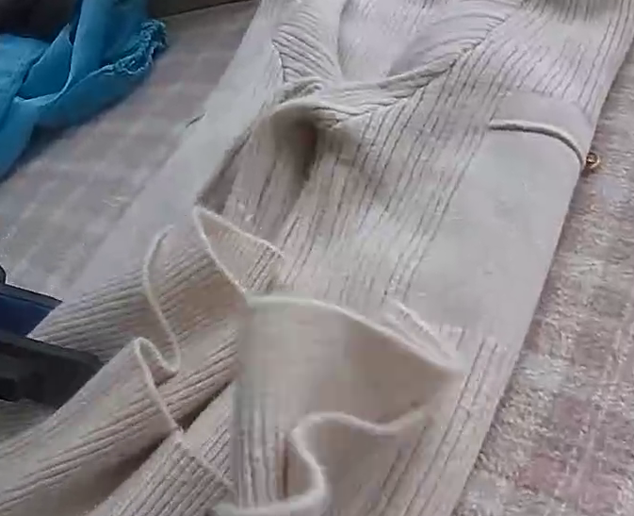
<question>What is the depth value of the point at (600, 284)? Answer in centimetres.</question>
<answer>17.7</answer>
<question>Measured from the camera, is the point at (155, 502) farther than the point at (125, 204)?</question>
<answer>No.</answer>
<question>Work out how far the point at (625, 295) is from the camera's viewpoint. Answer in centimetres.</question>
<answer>17.1</answer>
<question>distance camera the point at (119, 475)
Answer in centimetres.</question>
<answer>13.8</answer>
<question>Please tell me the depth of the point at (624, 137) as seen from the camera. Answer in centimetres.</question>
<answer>21.7</answer>
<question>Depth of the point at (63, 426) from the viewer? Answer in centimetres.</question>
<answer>14.2</answer>
